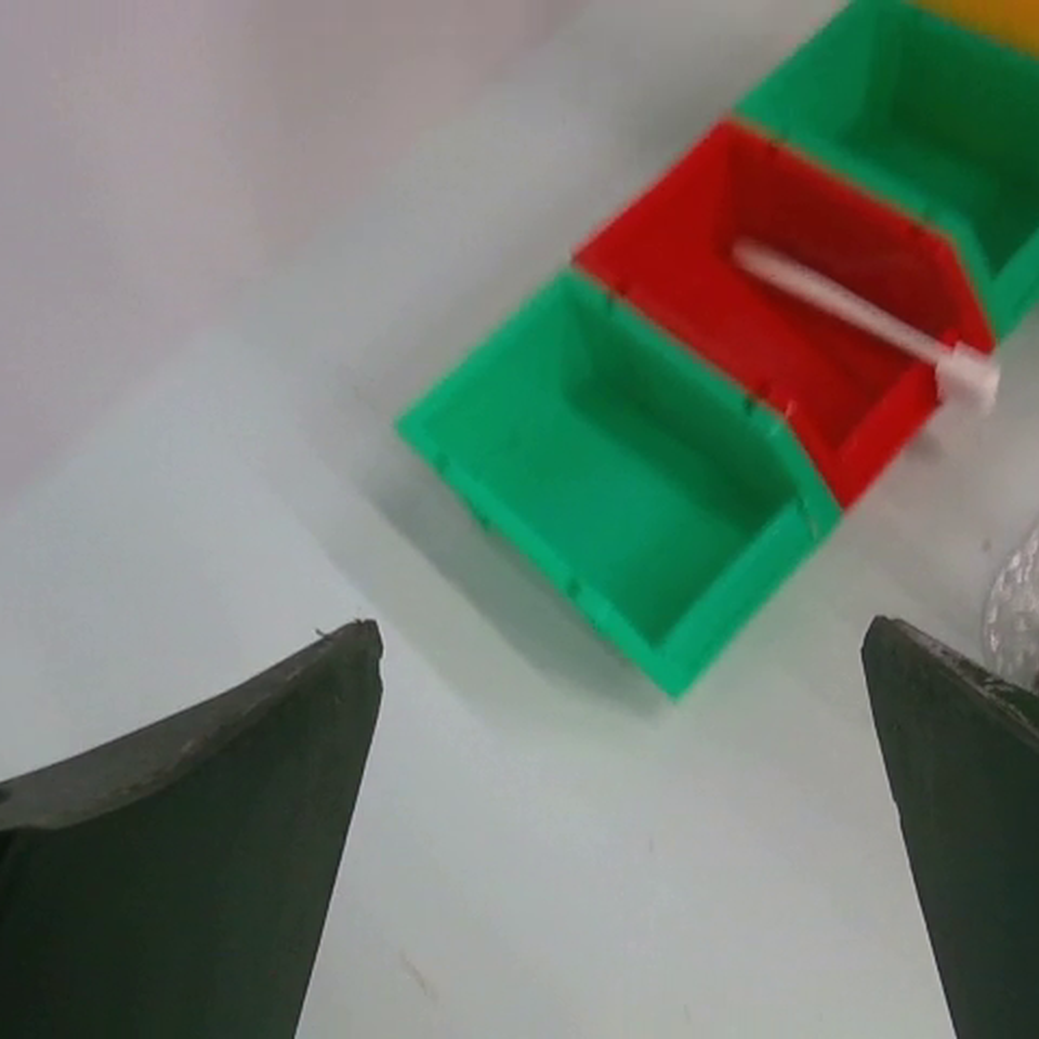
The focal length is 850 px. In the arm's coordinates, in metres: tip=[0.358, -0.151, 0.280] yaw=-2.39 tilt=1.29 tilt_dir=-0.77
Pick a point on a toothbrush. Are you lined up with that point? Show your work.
Toothbrush: pixel (966, 377)
Going straight down, the gripper lands at: (725, 786)
Error right in the picture ≈ 0.122 m
Error up in the picture ≈ 0.172 m
Picture right, in the arm's axes = (cos(yaw), sin(yaw)) = (cos(-2.39), sin(-2.39)) = (-0.731, -0.683)
Picture up, in the arm's axes = (-sin(yaw), cos(yaw)) = (0.683, -0.731)
Move = error right × picture right + error up × picture up = 0.122 × (-0.731, -0.683) + 0.172 × (0.683, -0.731) = (0.028, -0.209) m
Goal = tip + move = (0.358, -0.151) + (0.028, -0.209) = (0.386, -0.360) m
Distance to move = √(0.028² + (-0.209)²) = 0.211 m
Lined up (within 0.02 m)? 0.211 ≥ 0.02, so no
